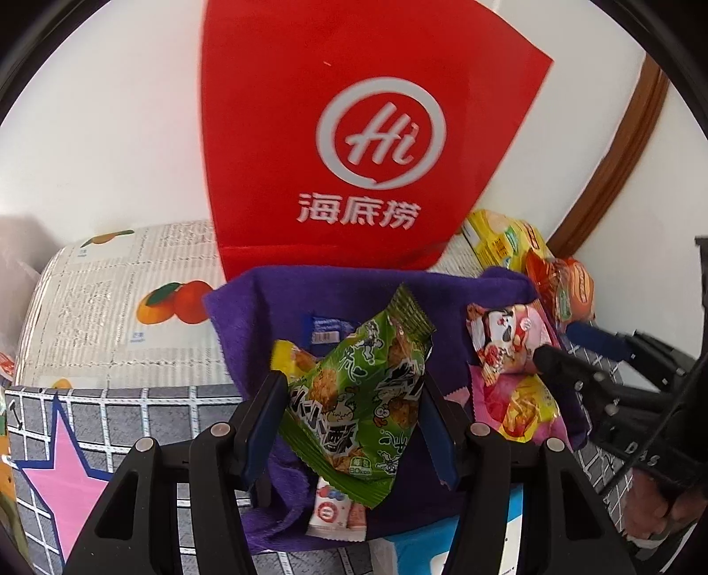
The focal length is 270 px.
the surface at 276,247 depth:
21.4 cm
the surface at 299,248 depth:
22.1 cm
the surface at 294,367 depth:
13.0 cm
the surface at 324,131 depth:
13.6 cm
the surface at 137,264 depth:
22.6 cm
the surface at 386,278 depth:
24.2 cm
